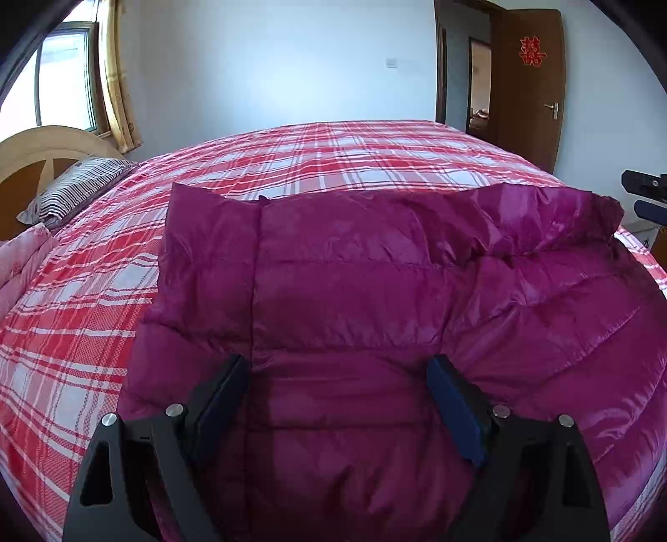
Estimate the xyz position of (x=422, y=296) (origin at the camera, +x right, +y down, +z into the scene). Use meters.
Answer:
(0.046, 0.005, 0.132)

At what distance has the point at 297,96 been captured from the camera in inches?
63.84

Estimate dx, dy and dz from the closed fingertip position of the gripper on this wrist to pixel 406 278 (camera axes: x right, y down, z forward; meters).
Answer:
(0.039, -0.039, 0.006)

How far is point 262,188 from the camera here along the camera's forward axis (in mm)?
382

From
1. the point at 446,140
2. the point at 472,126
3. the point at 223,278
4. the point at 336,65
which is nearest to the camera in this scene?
the point at 223,278

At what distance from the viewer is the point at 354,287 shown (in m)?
0.133

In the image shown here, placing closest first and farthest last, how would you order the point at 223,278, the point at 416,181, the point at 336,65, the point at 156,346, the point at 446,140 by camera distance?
1. the point at 156,346
2. the point at 223,278
3. the point at 416,181
4. the point at 446,140
5. the point at 336,65

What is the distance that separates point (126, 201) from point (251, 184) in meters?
0.384

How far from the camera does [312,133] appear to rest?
0.775 metres

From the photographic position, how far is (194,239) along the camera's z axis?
13.7 cm

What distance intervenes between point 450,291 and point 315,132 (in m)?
0.859

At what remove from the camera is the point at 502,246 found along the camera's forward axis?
0.146 meters

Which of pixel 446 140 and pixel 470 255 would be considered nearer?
pixel 470 255

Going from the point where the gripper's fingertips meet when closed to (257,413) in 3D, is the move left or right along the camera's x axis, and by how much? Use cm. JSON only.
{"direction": "left", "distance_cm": 3.6}

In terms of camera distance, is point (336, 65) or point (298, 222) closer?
point (298, 222)

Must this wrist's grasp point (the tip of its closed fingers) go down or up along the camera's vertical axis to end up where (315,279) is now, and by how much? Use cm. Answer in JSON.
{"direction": "up", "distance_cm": 3.9}

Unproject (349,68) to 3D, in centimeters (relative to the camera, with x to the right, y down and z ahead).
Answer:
(11.1, -175.9, 150.5)

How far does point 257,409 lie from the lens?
10.5 centimetres

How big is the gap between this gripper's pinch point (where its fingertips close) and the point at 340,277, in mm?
40

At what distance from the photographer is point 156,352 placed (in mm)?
103

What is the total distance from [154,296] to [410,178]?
0.385 metres

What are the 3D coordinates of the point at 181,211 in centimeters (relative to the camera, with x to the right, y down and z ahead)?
(-9.9, -4.8, 13.8)

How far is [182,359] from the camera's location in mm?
107

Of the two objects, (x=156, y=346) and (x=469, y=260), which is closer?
(x=156, y=346)

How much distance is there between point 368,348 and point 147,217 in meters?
0.436

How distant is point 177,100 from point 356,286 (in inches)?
93.23

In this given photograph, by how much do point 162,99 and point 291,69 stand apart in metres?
1.104
